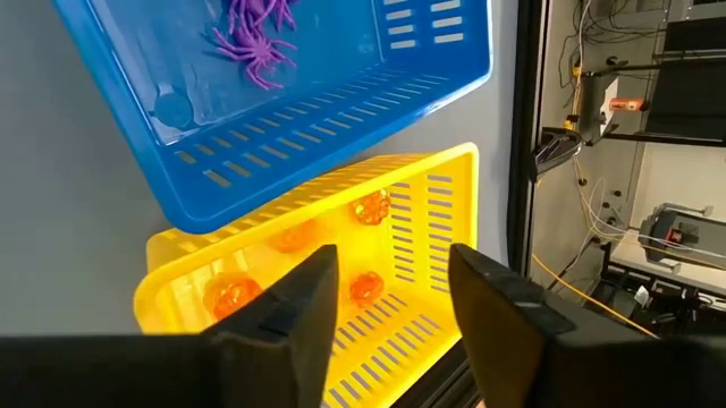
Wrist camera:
Q: Would a move to the left bring the gripper in line with the yellow tray @ <397, 334>? Answer yes or no.
A: no
Q: The blue tray @ <233, 141> - right of the hand or not? Answer yes or no.
A: no
Q: Point the gripper at the blue tray @ <233, 141>: going by the camera picture, up or down? Answer in a sentence.
A: Shift up.
Q: Find the distance between the yellow tray @ <397, 334> and the camera. (in metres) No need to be exact. Tell me briefly.
A: Close to 0.21 m.
Q: how far do I still have to push forward to be even with the blue tray @ <233, 141>
(in metres) No need to be exact. Answer in a sentence.
A: That'd be 0.04 m.
